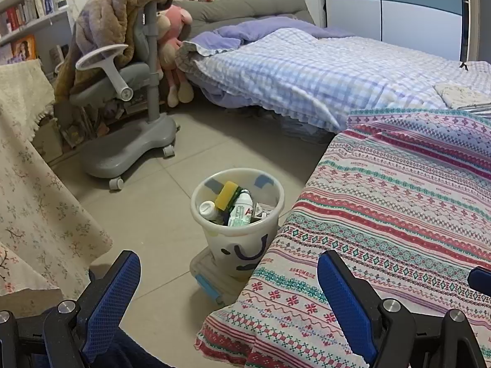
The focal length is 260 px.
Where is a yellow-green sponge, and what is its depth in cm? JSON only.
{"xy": [226, 195], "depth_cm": 53.7}
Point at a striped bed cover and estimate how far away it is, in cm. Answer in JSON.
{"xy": [425, 219], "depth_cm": 37.2}
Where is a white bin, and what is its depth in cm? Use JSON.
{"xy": [237, 226], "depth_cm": 50.0}
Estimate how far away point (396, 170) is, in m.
0.491
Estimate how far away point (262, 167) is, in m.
1.123
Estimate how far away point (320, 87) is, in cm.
80.2
